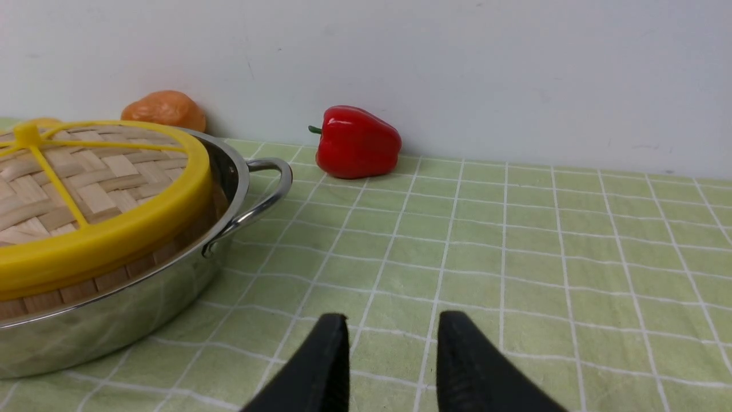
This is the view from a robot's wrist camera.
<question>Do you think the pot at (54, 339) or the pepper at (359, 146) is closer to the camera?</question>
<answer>pot</answer>
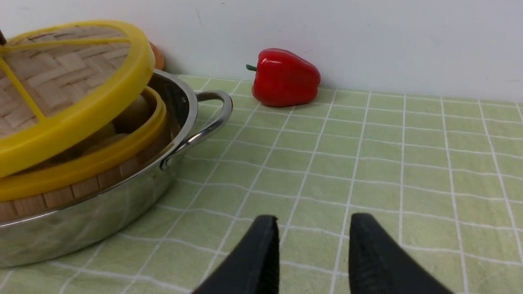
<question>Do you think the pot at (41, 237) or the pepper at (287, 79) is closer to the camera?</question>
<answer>pot</answer>
